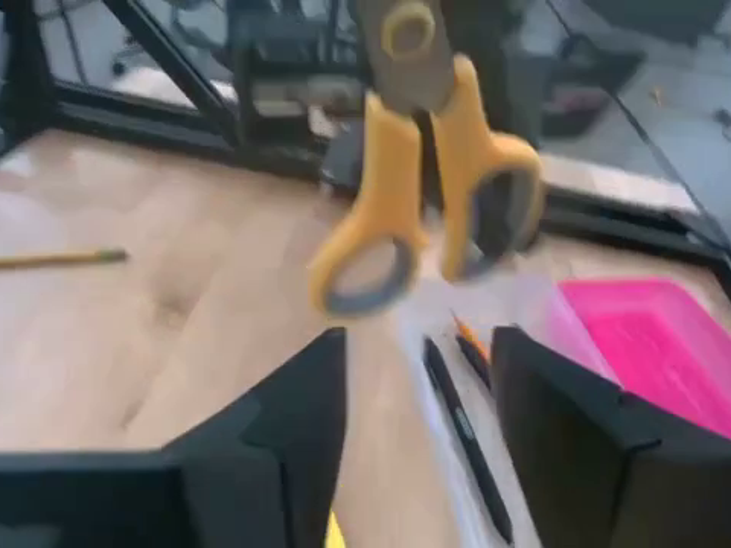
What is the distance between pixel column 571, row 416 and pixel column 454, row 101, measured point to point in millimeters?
Measured in 3D, the distance from pixel column 571, row 416 to pixel column 454, row 101 is 134 millimetres.
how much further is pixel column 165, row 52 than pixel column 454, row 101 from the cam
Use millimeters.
The distance from the camera to pixel column 165, row 52 minus the distance to pixel column 454, row 101 comes out to 266 millimetres.
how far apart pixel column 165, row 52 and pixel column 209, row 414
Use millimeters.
As the crow flies, pixel column 165, row 52 to pixel column 209, row 414 is 327 millimetres.
